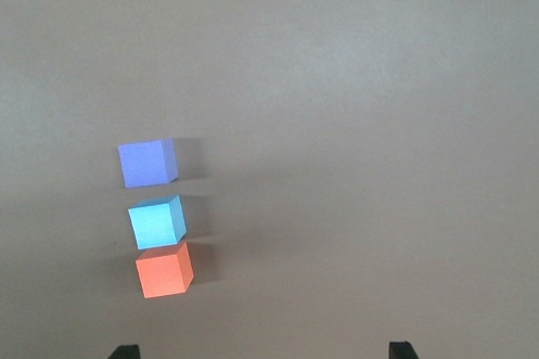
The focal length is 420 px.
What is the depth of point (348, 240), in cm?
67.2
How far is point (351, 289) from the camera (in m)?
0.690
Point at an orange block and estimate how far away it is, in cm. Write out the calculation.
Position in the image: (164, 268)
Endpoints: (139, 276), (191, 265)
Apparent size = √((191 - 139)² + (276 - 265)²) = 53 px
Real size ≈ 7.7 cm
Depth = focal length · real size / apparent size = 420 · 7.7 / 53 = 61.0 cm
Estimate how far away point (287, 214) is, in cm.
66.1
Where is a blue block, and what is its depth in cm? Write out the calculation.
Position in the image: (156, 217)
Endpoints: (132, 227), (184, 217)
Apparent size = √((184 - 132)² + (227 - 217)²) = 53 px
Real size ≈ 7.4 cm
Depth = focal length · real size / apparent size = 420 · 7.4 / 53 = 58.6 cm
